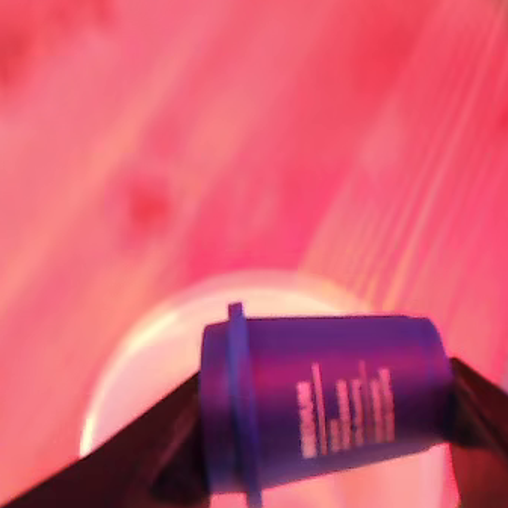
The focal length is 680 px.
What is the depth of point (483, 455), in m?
0.101
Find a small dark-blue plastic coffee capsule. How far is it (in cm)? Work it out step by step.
Position in the image: (306, 398)
Opposite edges: (201, 403), (448, 420)
Size in the image = √((448 - 201)² + (420 - 403)²) = 248 px
Physical size ≈ 4.1 cm
Depth = focal length · physical size / size in the image = 680 · 4.1 / 248 = 11.2 cm
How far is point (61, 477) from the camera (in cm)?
8.7
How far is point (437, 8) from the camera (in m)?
0.333
